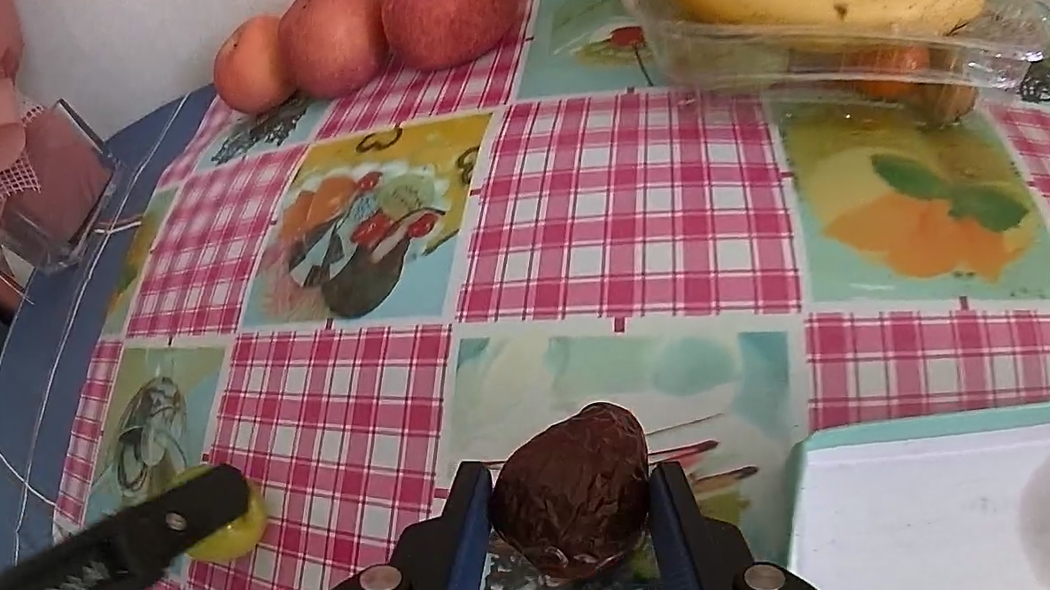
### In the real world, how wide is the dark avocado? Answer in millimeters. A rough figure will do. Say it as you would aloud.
thirty-seven millimetres

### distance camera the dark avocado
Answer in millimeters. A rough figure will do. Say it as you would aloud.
one hundred eleven millimetres

